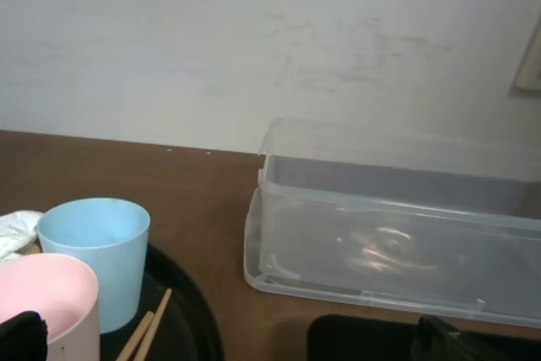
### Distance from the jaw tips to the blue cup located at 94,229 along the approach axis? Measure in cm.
Still 19.7 cm.

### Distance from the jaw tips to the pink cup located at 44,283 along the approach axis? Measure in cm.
Still 12.5 cm.

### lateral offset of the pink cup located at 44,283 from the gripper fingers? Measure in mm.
Just about 117 mm left.

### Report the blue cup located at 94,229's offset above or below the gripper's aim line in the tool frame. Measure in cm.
Move 8.5 cm down.

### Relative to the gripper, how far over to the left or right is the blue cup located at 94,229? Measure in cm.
Just about 10.8 cm left.

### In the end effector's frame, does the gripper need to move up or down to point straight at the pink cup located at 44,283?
It's down.

